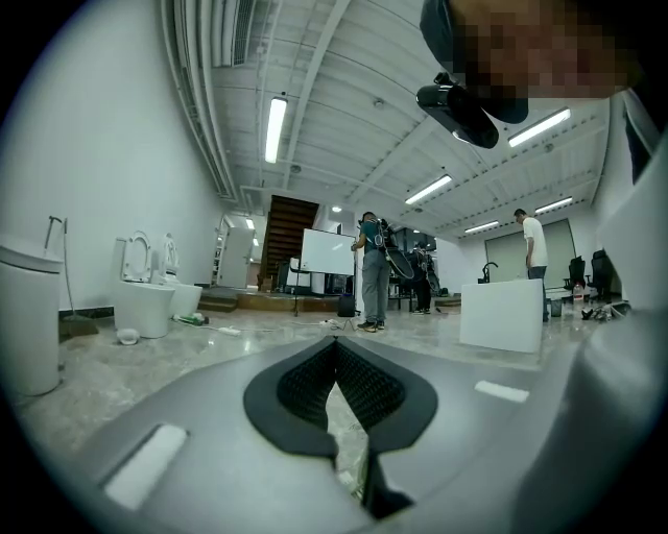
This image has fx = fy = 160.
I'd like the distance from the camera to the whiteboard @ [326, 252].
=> It's 311.9 centimeters away.
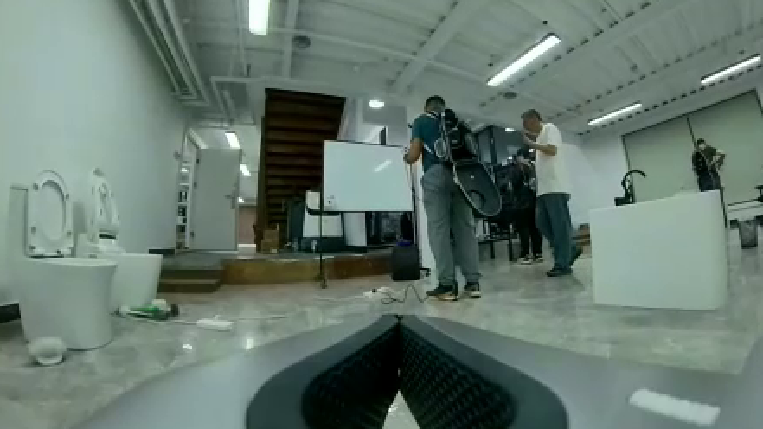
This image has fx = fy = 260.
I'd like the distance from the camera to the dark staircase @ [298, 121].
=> It's 404.2 centimeters away.
